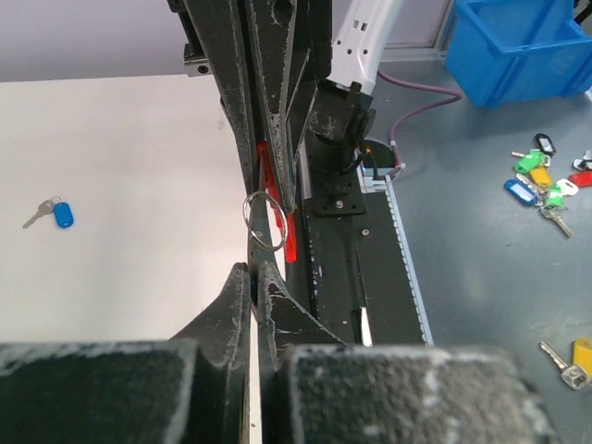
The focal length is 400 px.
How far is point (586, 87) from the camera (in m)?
0.66
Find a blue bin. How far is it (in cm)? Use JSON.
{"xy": [524, 55], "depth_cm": 57.5}
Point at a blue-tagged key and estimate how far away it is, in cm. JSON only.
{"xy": [515, 187], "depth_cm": 56.3}
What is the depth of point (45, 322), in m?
0.48
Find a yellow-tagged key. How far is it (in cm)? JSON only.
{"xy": [585, 347], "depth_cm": 43.7}
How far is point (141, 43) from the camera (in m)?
0.76
